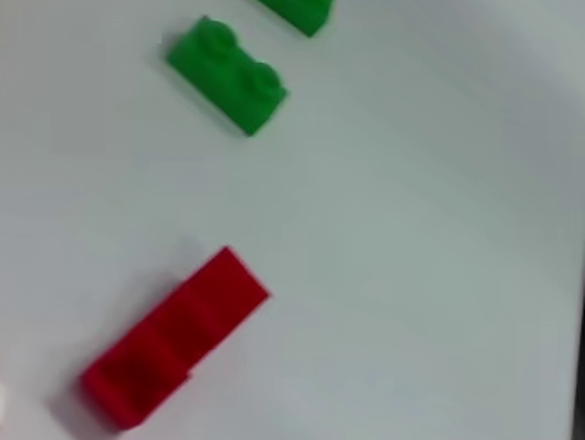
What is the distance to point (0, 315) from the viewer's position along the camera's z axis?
212 mm

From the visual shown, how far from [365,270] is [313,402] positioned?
50 mm

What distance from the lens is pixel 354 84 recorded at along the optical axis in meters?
0.33

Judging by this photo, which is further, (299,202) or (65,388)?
(299,202)

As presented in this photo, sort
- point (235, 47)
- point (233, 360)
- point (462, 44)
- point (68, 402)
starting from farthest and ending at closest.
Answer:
1. point (462, 44)
2. point (235, 47)
3. point (233, 360)
4. point (68, 402)

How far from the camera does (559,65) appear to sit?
0.43 metres

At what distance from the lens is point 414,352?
0.28 metres

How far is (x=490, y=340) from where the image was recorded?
1.013 feet

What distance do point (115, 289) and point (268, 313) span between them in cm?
4.3

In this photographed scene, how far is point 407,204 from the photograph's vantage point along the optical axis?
0.32 metres

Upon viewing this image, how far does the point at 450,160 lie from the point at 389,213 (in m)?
0.04

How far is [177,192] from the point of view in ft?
0.85

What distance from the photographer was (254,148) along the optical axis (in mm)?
287

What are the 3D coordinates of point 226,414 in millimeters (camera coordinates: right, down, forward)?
(-15, 43, 235)

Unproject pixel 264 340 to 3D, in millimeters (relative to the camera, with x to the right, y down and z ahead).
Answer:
(-7, 29, 253)

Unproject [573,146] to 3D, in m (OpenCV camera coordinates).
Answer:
(0.105, -0.027, 0.401)

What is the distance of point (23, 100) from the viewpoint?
0.803ft

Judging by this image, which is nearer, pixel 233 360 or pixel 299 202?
pixel 233 360

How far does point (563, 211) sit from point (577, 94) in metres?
0.07

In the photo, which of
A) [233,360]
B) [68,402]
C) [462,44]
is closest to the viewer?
[68,402]

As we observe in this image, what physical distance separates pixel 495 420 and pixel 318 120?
0.10 metres

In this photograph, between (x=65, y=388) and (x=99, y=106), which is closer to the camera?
(x=65, y=388)

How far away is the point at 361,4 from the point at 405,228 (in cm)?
9.0
